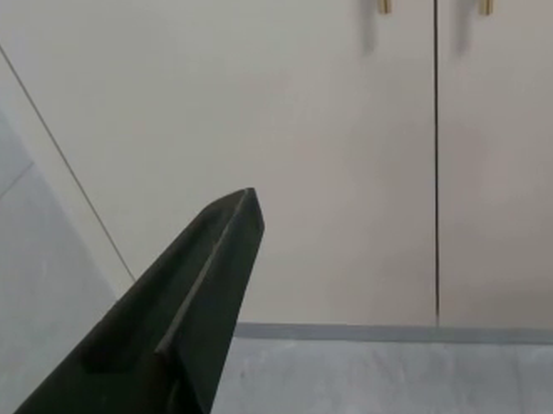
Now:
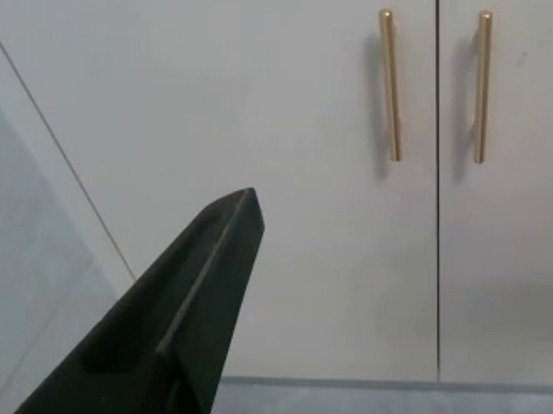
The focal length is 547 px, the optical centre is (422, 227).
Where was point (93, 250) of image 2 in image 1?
[33, 153]
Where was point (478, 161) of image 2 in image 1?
[484, 14]
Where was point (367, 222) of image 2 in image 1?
[353, 111]
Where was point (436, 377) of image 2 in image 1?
[435, 322]
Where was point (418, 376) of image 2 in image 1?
[414, 320]
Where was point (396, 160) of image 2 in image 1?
[385, 17]
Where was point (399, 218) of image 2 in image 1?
[390, 106]
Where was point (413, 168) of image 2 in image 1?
[405, 33]
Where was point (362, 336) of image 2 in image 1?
[350, 267]
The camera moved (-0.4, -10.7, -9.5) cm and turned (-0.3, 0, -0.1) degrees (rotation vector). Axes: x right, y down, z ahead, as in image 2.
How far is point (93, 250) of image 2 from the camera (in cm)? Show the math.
Same point in image 1: (33, 153)
Lens distortion: small
Without the rotation = (33, 153) rotated by (0.3, 0, 0.1) degrees = (33, 149)
Shift in y = 149 - 250 = -101 px
Pixels from centre = 149 - 227 = -78 px
Depth = (focal length * move down - pixels from centre * move ahead) / shift = (547 * (-10.7) - (-78) * (-9.5)) / (-101) = (-5852.9 - 741) / (-101) = -6593.9 / (-101) = 65.3 cm
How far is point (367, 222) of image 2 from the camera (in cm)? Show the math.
Same point in image 1: (353, 111)
Lens distortion: small
Without the rotation = (353, 111) rotated by (0.3, 0, 0.1) degrees = (353, 108)
Shift in y = 108 - 222 = -114 px
Pixels from centre = 108 - 227 = -119 px
Depth = (focal length * move down - pixels from centre * move ahead) / shift = (547 * (-10.7) - (-119) * (-9.5)) / (-114) = (-5852.9 - 1130.5) / (-114) = -6983.4 / (-114) = 61.3 cm
